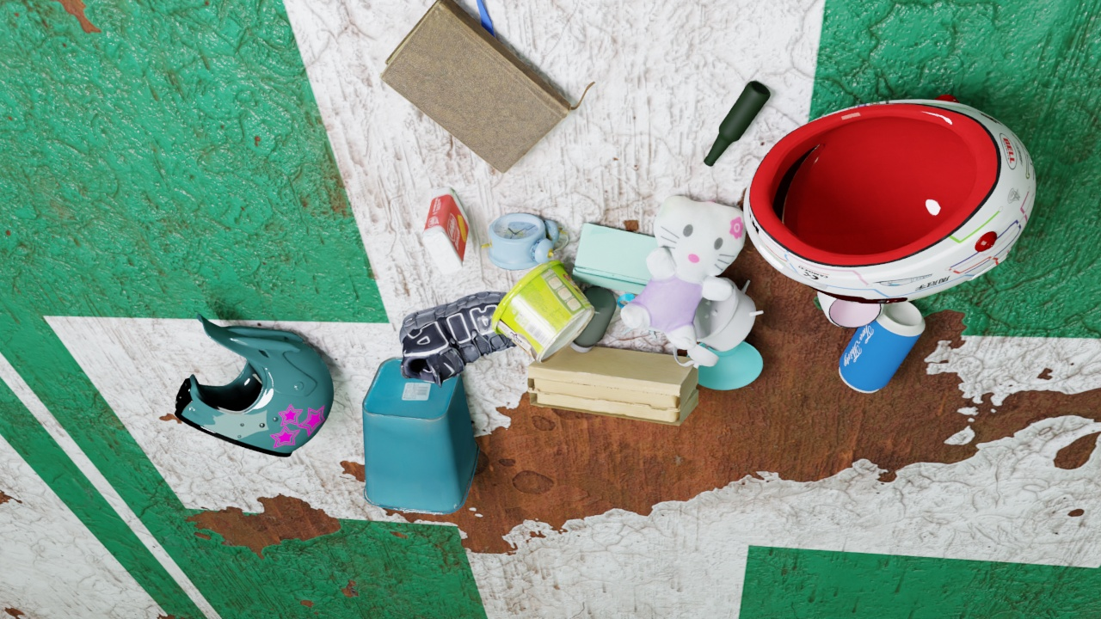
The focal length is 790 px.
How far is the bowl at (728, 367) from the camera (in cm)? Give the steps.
Endpoints: (698, 374), (762, 360)
Actual span ~ 10.8 cm
Span in pixels = sqrt((762 - 698)**2 + (374 - 360)**2) = 66 px
Depth = focal length * actual span / span in pixels = 790 * 10.8 / 66 = 129.3 cm
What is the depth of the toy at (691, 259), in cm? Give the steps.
Endpoints: (728, 205), (677, 347)
Actual span ~ 21.2 cm
Span in pixels = sqrt((728 - 677)**2 + (347 - 205)**2) = 151 px
Depth = focal length * actual span / span in pixels = 790 * 21.2 / 151 = 110.9 cm
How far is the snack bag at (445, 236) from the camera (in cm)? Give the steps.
Endpoints: (454, 190), (439, 270)
Actual span ~ 11.6 cm
Span in pixels = sqrt((454 - 439)**2 + (270 - 190)**2) = 81 px
Depth = focal length * actual span / span in pixels = 790 * 11.6 / 81 = 113.1 cm
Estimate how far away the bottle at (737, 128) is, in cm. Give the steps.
Endpoints: (762, 84), (708, 165)
Actual span ~ 12.5 cm
Span in pixels = sqrt((762 - 708)**2 + (165 - 84)**2) = 97 px
Depth = focal length * actual span / span in pixels = 790 * 12.5 / 97 = 101.8 cm
